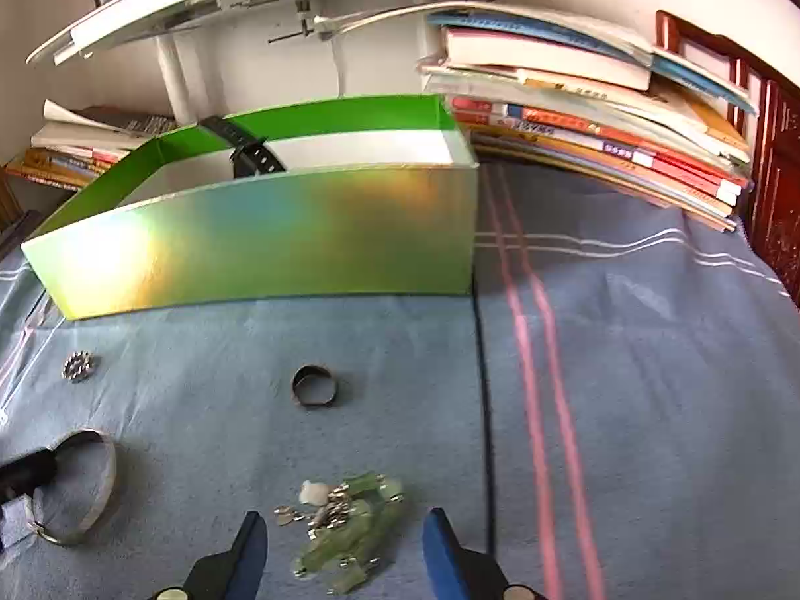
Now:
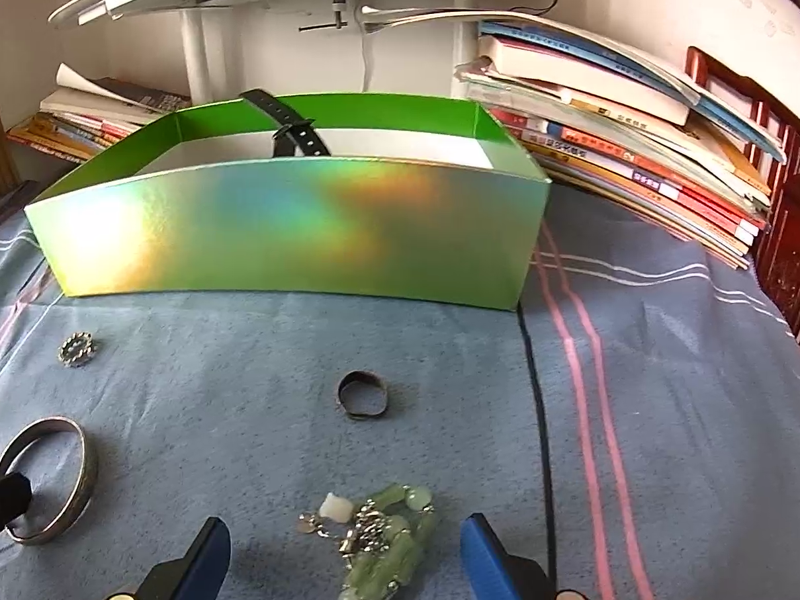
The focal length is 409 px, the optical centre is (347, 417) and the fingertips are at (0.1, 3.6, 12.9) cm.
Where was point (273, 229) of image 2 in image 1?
[241, 243]
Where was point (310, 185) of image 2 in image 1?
[269, 201]
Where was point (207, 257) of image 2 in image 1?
[187, 274]
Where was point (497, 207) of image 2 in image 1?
[435, 200]
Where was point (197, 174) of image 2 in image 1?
[172, 201]
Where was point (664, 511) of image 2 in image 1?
[620, 480]
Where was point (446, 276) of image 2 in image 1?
[397, 269]
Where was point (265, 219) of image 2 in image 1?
[234, 236]
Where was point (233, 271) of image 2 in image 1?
[211, 285]
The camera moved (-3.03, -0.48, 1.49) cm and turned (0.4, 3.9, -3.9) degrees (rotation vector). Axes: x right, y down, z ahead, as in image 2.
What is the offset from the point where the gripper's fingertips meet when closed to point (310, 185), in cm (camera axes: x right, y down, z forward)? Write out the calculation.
Match in image 1: (269, 201)
Lens distortion: too large to triangulate
Depth by eye ≈ 14.8 cm
Right of the camera ≈ -1.5 cm
Down from the camera ≈ -9.5 cm
From the fingertips = (right, down, depth) - fingertips = (-1.5, -9.5, 14.8) - (0.1, 3.6, 12.9) = (-1.6, -13.1, 1.9) cm
Between the fingers? no
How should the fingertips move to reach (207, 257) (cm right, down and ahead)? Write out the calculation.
Match in image 1: (187, 274)
Lens distortion: too large to triangulate
Depth by eye ≈ 18.3 cm
Right of the camera ≈ -6.9 cm
Down from the camera ≈ -8.0 cm
From the fingertips = (right, down, depth) - fingertips = (-6.9, -8.0, 18.3) - (0.1, 3.6, 12.9) = (-7.0, -11.6, 5.4) cm
Between the fingers? no
